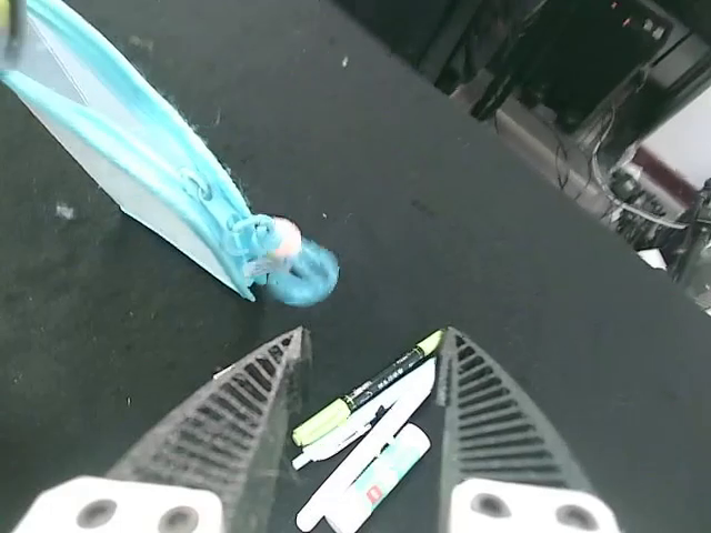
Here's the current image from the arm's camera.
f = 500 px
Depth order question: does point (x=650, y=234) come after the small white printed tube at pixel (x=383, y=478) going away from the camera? Yes
